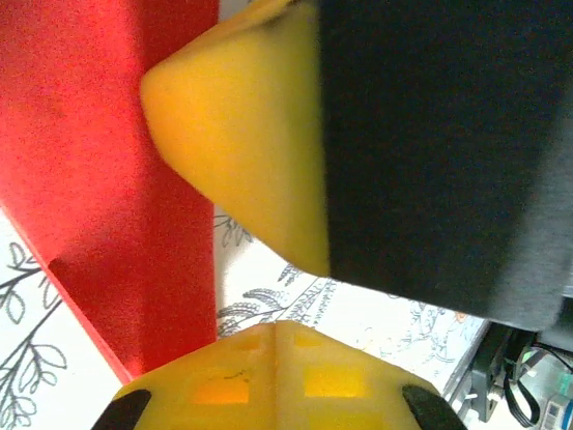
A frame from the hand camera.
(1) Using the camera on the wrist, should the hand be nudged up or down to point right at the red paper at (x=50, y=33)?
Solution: up
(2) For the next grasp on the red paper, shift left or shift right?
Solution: left
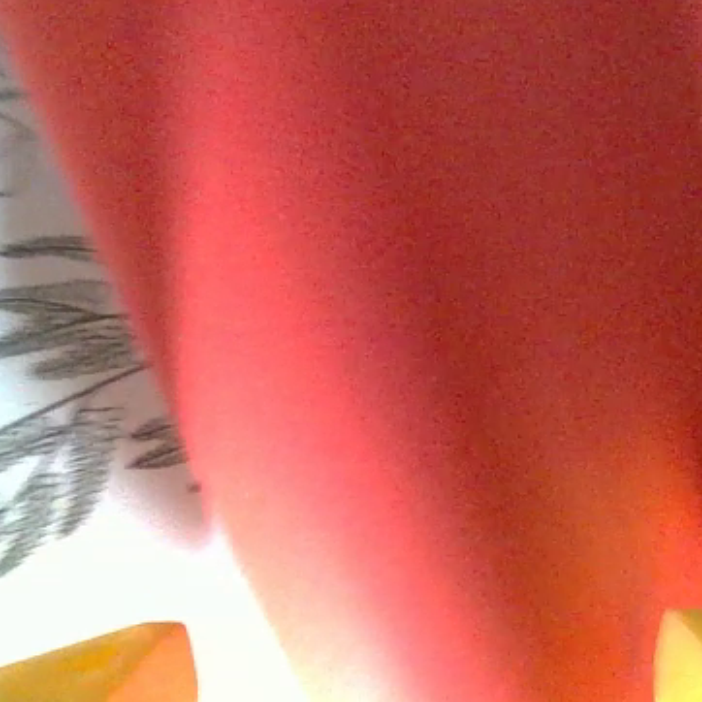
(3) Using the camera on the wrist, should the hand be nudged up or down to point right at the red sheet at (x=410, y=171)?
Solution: up
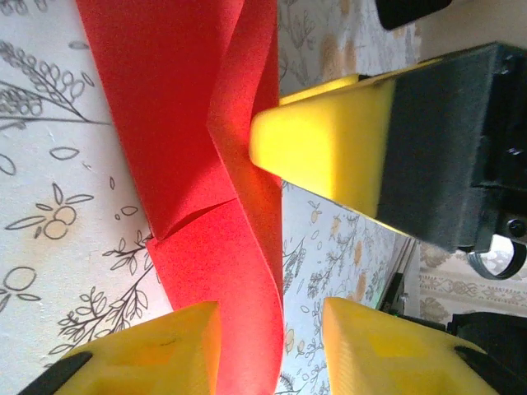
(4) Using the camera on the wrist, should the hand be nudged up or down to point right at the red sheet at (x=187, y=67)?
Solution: up
